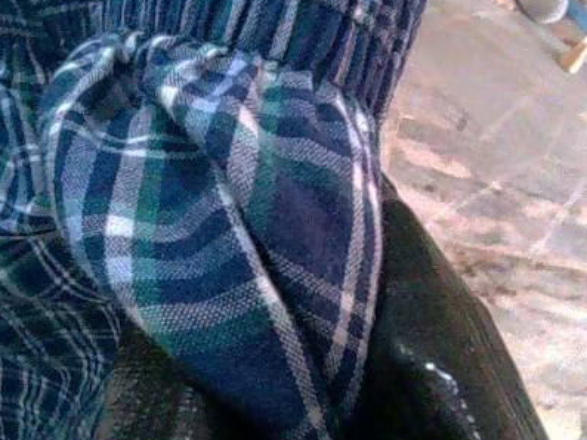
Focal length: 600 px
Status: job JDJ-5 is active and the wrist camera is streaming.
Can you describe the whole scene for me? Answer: Bunched blue, green and white plaid fabric fills much of the view, with a gathered, puckered section near the top. Shiny dark material shows below and beside it. On the right is a pale, brownish surface with faint lines, and part of a blue and white item peeks in at the top corner.
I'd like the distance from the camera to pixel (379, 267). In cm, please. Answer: around 6.6 cm
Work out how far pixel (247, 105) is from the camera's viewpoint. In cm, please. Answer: around 6.5 cm
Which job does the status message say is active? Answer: JDJ-5
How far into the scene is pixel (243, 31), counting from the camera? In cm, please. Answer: around 7.3 cm
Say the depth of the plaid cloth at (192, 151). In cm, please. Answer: around 6.2 cm
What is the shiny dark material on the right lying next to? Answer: The plaid fabric
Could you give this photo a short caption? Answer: Gathered plaid fabric up close
